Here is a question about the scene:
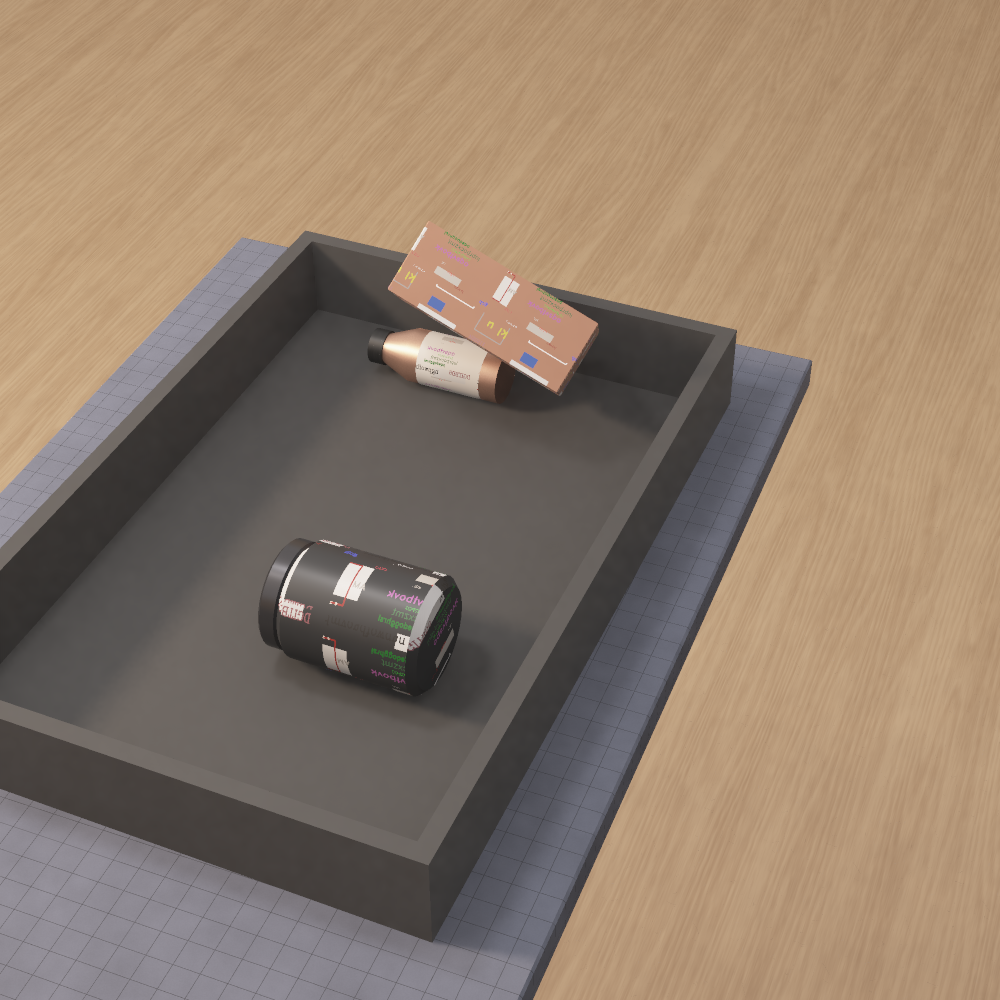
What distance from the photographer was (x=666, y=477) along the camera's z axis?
1401 millimetres

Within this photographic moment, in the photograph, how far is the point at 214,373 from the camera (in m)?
1.505

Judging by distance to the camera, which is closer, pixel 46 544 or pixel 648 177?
pixel 46 544

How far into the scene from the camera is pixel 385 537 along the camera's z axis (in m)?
1.416

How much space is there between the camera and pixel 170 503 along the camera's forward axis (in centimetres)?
144.9

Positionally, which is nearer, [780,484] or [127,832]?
[127,832]

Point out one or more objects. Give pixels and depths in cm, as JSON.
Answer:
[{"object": "bottle", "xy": [442, 363], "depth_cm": 153.0}]

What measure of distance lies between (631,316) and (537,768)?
1.461ft

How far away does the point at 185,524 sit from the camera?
56.29 inches

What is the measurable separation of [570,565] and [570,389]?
224 millimetres

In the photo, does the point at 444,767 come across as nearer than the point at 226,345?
Yes

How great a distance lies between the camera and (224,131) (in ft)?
12.411

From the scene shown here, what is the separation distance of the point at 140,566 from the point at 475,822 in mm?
385

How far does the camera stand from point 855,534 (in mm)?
2801

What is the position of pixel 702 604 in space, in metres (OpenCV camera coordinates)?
(0.151, 0.078, 1.367)

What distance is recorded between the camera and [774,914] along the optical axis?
225.7cm

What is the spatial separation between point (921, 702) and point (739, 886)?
0.423 metres

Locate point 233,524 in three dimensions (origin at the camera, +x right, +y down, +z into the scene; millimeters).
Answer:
(-208, 19, 1429)
